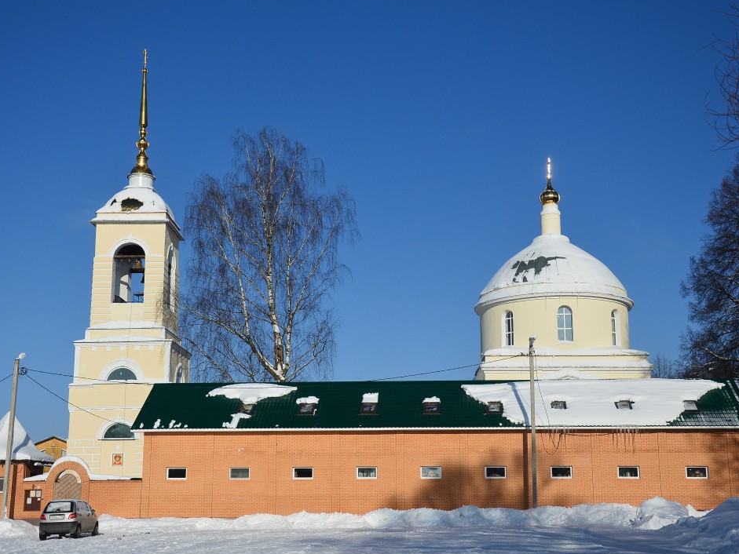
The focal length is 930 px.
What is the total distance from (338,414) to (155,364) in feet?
25.5

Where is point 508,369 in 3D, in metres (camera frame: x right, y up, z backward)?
(5.74, -3.84, -38.34)

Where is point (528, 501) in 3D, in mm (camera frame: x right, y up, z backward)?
(4955, -6994, -28842)

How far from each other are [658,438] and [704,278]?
930cm

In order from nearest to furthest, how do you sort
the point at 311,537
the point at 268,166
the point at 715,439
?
the point at 311,537 → the point at 715,439 → the point at 268,166

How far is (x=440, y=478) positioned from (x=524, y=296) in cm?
1241

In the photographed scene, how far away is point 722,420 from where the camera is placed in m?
29.2

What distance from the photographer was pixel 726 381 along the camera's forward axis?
31.6m

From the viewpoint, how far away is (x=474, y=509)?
26.2 metres

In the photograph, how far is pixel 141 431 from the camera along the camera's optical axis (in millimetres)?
30049

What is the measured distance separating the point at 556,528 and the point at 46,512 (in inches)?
495

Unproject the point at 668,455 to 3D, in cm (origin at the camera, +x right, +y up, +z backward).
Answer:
(936, -559, -2901)

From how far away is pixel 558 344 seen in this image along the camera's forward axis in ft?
126

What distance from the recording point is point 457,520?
2557 cm

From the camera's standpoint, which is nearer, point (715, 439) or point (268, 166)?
point (715, 439)

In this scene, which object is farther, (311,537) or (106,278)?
(106,278)

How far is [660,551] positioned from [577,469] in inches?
501

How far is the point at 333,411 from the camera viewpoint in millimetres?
30484

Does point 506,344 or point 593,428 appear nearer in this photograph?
point 593,428

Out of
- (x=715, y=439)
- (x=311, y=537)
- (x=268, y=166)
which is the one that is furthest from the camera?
(x=268, y=166)

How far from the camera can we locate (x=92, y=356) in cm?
3396

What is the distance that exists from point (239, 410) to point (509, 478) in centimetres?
900

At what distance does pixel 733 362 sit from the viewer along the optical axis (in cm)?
3684
